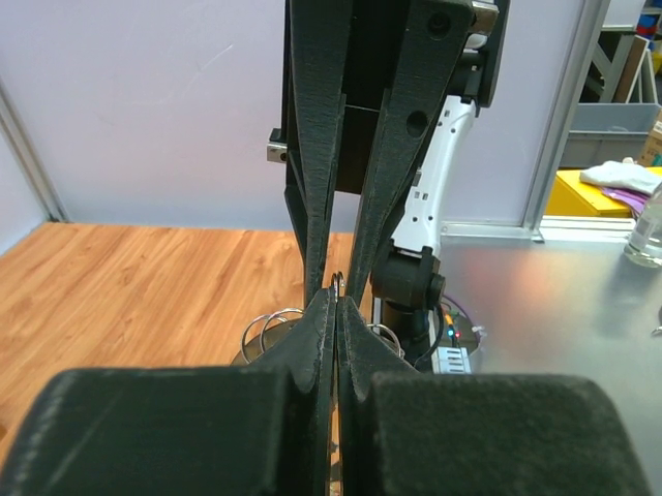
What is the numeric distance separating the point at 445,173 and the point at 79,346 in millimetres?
559

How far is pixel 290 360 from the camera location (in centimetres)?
8.4

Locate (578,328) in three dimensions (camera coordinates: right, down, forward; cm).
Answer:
(35.2, 11.1, 58.3)

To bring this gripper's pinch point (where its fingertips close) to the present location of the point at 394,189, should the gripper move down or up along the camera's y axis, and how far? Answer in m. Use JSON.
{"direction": "up", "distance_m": 0.042}

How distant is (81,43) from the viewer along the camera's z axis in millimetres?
693

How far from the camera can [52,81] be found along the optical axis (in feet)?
2.417

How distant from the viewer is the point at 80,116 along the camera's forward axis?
771 mm

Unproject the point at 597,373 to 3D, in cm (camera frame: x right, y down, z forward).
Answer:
(33.7, 15.8, 51.8)

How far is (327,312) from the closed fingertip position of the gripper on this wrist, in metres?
0.032

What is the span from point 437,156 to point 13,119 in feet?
2.686

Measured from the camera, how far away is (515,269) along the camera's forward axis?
27.44 inches

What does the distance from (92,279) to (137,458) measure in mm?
783

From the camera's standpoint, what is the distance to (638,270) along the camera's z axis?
0.683 m

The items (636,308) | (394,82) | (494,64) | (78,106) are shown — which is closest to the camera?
(394,82)

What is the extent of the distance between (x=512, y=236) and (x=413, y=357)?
375mm

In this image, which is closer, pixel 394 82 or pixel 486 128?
pixel 394 82

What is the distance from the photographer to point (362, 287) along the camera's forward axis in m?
0.155

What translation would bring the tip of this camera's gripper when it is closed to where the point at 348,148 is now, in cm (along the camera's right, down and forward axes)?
(0.6, -6.6, 3.7)

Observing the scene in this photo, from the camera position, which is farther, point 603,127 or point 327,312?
point 603,127

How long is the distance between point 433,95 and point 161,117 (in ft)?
2.427

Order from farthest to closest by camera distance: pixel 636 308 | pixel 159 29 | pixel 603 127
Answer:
1. pixel 603 127
2. pixel 159 29
3. pixel 636 308

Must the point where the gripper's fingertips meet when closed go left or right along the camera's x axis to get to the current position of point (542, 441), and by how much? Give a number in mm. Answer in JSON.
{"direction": "right", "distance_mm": 17}

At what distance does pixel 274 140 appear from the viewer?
0.666ft

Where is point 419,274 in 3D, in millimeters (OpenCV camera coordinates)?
(95, 26, 471)

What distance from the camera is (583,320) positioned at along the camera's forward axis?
1.950 ft

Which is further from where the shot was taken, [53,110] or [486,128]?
[53,110]

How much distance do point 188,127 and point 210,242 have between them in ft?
0.727
